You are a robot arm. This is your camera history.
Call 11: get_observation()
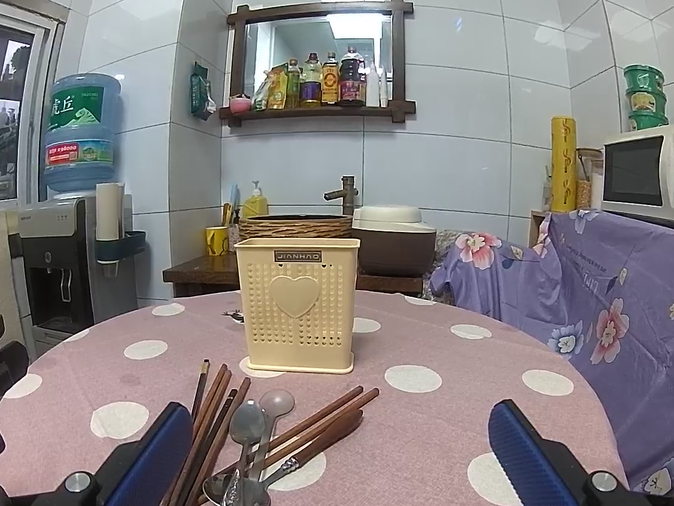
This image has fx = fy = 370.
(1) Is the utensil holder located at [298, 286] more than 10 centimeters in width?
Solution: Yes
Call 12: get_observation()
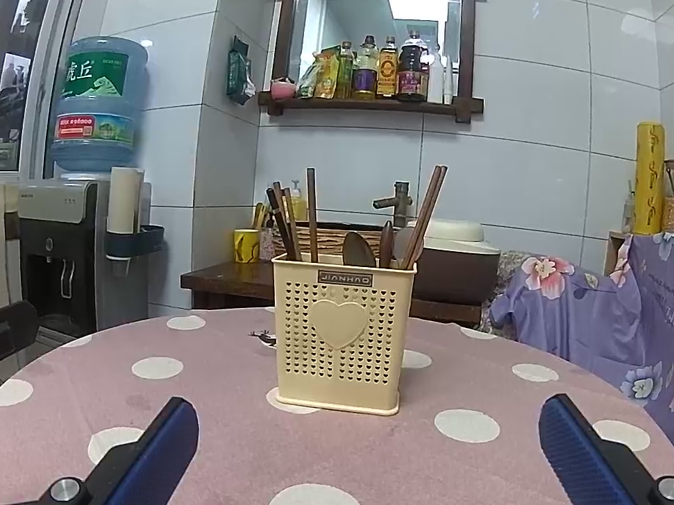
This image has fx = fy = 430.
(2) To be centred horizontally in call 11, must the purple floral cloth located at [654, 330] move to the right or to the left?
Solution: left
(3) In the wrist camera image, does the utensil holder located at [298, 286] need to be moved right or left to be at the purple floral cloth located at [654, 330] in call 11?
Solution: right
